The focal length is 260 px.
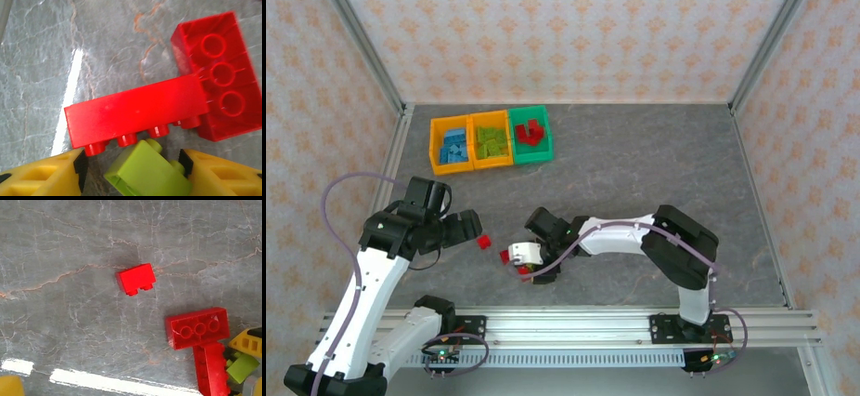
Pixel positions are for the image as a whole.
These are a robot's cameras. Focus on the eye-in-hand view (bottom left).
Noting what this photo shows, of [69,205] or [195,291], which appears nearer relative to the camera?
[69,205]

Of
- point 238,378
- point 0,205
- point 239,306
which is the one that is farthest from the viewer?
point 239,306

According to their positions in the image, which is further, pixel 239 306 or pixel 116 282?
pixel 239 306

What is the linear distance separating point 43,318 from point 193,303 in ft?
0.53

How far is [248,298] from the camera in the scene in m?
0.30

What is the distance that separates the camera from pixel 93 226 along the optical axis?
0.856 feet

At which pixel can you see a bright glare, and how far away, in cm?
(119,382), 28.0 cm

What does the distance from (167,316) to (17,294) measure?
0.16 m

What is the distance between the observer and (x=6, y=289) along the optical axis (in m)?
0.25

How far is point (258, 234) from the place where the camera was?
0.978 feet

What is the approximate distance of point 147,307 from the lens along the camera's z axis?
279 mm

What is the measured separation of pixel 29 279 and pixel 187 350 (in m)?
0.19

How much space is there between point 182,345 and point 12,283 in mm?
182

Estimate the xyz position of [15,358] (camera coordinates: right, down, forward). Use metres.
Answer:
(-0.115, 0.060, 0.257)

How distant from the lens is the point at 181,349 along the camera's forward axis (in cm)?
29.1

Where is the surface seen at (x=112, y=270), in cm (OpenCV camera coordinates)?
(-1.9, -2.9, 26.8)

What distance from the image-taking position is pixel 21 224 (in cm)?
24.7

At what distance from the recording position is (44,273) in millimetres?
256
